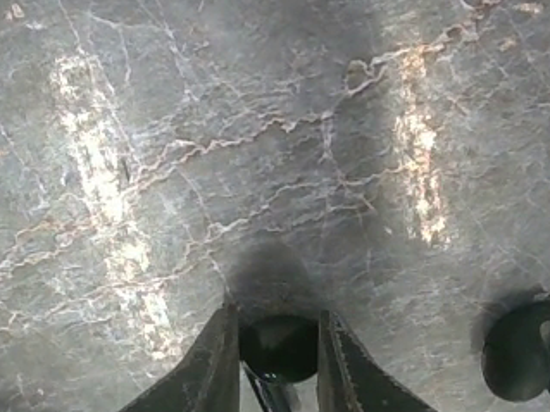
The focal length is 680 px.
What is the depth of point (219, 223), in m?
0.143
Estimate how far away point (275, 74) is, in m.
0.131
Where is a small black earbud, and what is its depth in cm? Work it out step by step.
Location: (521, 368)
Edges: (543, 300), (543, 390)
Apparent span = 390 - 300 = 90 px
Real span ≈ 1.9 cm
Distance from the camera = focal length × real span / apparent span = 680 × 1.9 / 90 = 14.4 cm
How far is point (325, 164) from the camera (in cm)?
13.8
